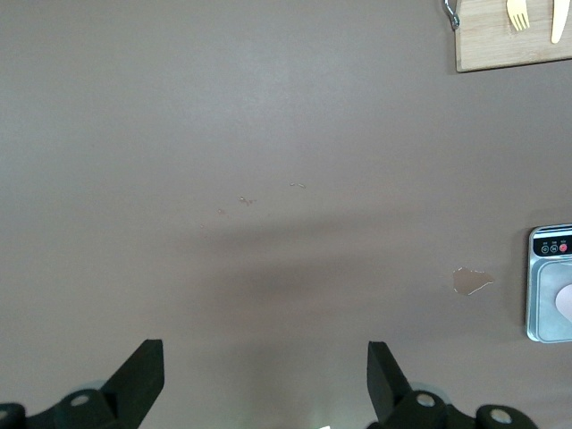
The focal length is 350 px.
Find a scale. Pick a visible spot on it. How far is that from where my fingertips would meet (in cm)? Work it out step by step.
Where the fingertips would meet: at (267, 349), depth: about 16.4 cm
Scale: at (549, 303), depth: about 55.7 cm
Ahead = object depth - fingertip depth = 55.7 - 16.4 = 39.3 cm
Right of the fingertips: about 43.3 cm
Down from the fingertips: about 7.6 cm
Straight-line distance = sqrt(ahead^2 + right^2 + down^2) = sqrt(39.3^2 + 43.3^2 + 7.6^2) = 59.0 cm
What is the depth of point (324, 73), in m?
0.519
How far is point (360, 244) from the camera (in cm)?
57.3
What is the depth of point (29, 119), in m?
0.532
